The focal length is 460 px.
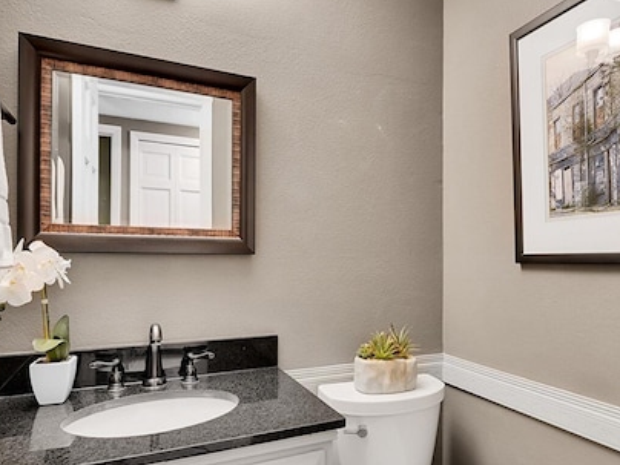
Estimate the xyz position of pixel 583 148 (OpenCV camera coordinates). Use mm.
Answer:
(754, -231, 1220)

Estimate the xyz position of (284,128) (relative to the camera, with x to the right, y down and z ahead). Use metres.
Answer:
(-0.08, -0.35, 1.63)

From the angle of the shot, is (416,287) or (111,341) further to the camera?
(416,287)

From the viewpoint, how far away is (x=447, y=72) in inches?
73.2

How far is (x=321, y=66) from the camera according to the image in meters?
1.70

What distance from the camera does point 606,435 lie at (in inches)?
43.5

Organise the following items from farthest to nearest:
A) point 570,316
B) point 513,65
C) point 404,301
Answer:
point 404,301, point 513,65, point 570,316

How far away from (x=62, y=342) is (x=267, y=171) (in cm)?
78

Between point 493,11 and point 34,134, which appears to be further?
point 493,11

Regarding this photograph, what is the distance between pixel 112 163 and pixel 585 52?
1374 mm

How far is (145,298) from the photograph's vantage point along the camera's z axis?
1.44 meters

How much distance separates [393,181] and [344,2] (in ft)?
2.24

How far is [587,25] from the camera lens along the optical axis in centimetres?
122

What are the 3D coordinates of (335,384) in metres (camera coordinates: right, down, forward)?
(0.09, 0.51, 1.51)

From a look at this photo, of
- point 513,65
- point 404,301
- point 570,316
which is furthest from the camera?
point 404,301

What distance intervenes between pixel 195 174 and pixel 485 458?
1.38m

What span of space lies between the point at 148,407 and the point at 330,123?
1.10 metres

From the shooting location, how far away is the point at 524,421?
4.53 ft

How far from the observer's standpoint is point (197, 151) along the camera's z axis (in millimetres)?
1524

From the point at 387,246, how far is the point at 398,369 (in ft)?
1.68

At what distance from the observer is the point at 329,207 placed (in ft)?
5.48

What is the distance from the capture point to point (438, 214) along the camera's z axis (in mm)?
1841

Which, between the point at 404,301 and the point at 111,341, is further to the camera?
the point at 404,301
